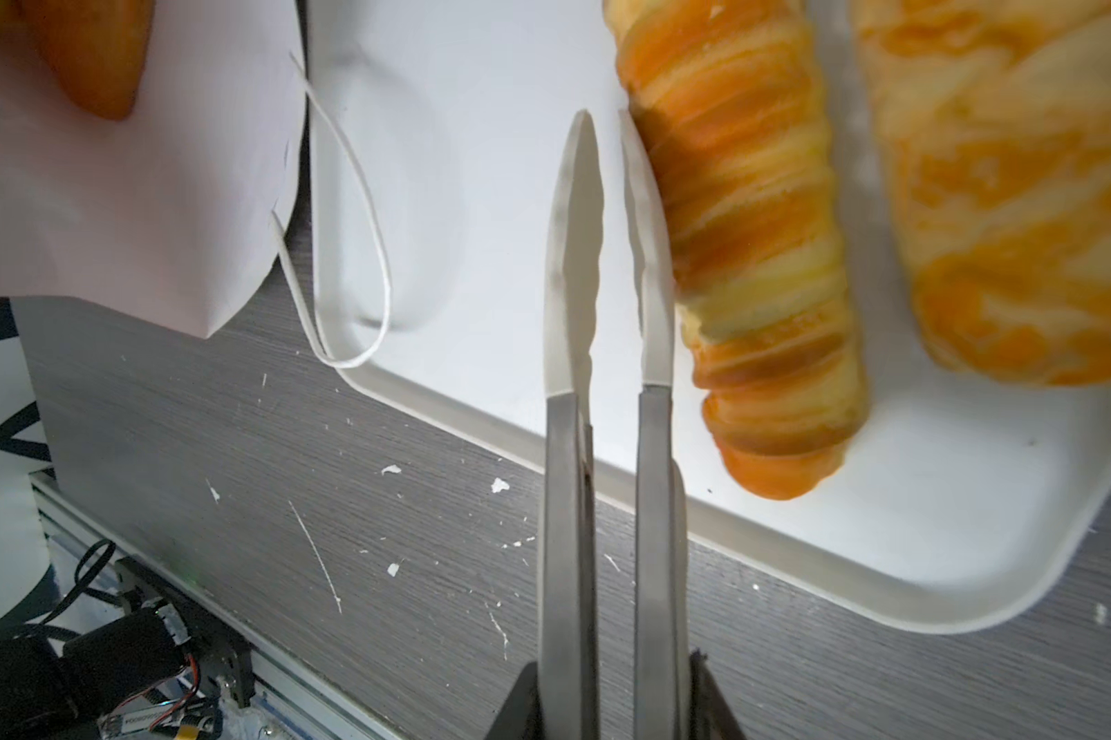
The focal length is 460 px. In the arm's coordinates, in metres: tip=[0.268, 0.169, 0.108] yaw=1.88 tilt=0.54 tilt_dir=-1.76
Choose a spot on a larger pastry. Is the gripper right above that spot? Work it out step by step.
Larger pastry: at (1074, 186)
Going straight down, the gripper lands at: (725, 514)
Gap right in the picture ≈ 0.071 m
Gap up in the picture ≈ 0.090 m
Picture right, in the arm's axes = (cos(yaw), sin(yaw)) = (cos(1.88), sin(1.88)) = (-0.304, 0.953)
Picture up, in the arm's axes = (-sin(yaw), cos(yaw)) = (-0.953, -0.304)
Move = gap right × picture right + gap up × picture up = 0.071 × (-0.304, 0.953) + 0.090 × (-0.953, -0.304) = (-0.107, 0.040) m
New position = tip + move = (0.268, 0.169) + (-0.107, 0.040) = (0.161, 0.209) m
Distance to move = √((-0.107)² + 0.040²) = 0.114 m
Lined up (within 0.02 m)? 0.114 ≥ 0.02, so no
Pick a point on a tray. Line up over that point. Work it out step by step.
Tray: at (953, 546)
Going straight down, the gripper lands at: (725, 514)
Gap right in the picture ≈ 0.070 m
Gap up in the picture ≈ 0.002 m
Picture right, in the arm's axes = (cos(yaw), sin(yaw)) = (cos(1.88), sin(1.88)) = (-0.304, 0.953)
Picture up, in the arm's axes = (-sin(yaw), cos(yaw)) = (-0.953, -0.304)
Move = gap right × picture right + gap up × picture up = 0.070 × (-0.304, 0.953) + 0.002 × (-0.953, -0.304) = (-0.023, 0.066) m
New position = tip + move = (0.268, 0.169) + (-0.023, 0.066) = (0.245, 0.235) m
Distance to move = √((-0.023)² + 0.066²) = 0.070 m
Lined up already (within 0.02 m)? 0.070 ≥ 0.02, so no
